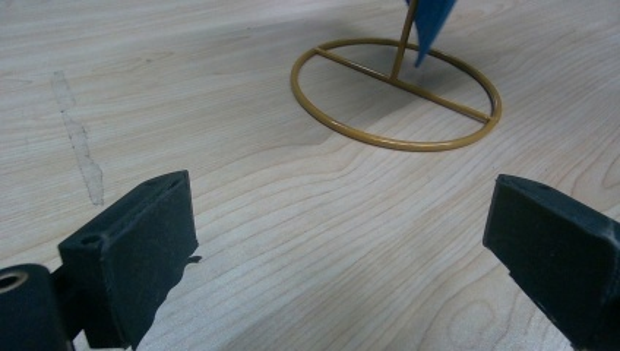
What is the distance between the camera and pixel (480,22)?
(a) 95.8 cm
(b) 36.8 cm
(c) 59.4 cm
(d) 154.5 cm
b
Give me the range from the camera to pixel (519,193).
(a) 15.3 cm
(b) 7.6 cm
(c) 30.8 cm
b
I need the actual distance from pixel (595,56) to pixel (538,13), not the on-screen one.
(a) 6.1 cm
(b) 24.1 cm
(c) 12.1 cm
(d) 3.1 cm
c
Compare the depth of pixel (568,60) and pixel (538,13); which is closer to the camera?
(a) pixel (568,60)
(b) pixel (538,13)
a
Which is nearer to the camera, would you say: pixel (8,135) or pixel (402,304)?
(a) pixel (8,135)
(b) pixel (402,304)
b
